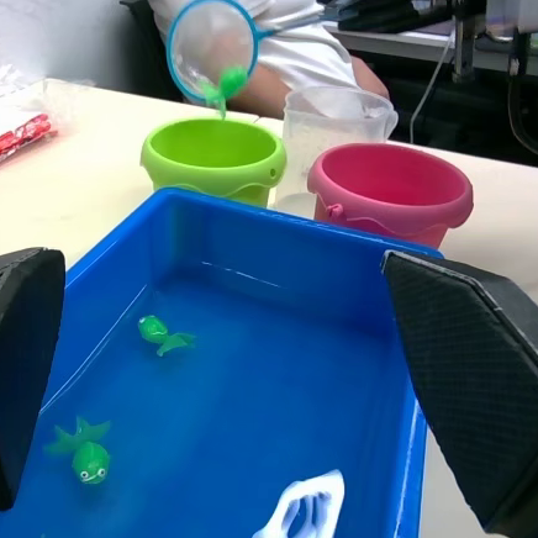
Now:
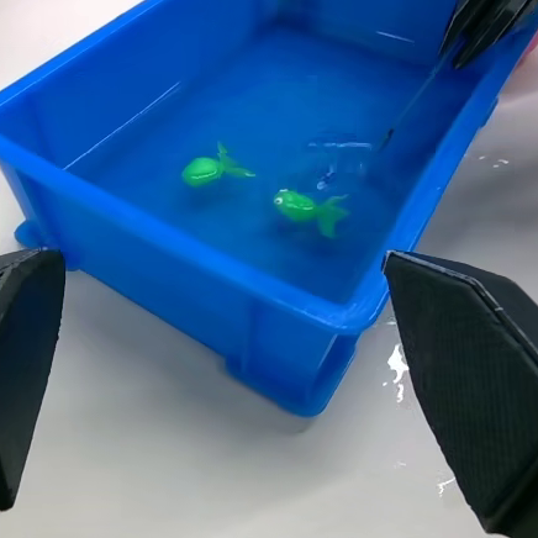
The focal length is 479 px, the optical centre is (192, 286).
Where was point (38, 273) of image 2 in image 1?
on the gripper
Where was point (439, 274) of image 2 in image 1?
on the gripper
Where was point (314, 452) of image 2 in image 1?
out of view
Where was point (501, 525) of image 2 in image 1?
on the gripper
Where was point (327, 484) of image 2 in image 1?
out of view
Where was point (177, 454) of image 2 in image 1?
out of view
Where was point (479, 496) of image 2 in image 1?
on the gripper
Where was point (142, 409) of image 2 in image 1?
out of view
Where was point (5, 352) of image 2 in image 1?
on the gripper
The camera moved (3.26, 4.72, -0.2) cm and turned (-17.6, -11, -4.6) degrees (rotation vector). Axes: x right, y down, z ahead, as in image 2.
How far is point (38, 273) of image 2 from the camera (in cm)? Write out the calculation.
Match in image 1: it moves with the camera, so can't triangulate
Depth by eye ≈ 7.9 cm
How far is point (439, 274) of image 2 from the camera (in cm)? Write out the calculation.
Match in image 1: it moves with the camera, so can't triangulate
Depth by eye ≈ 7.8 cm
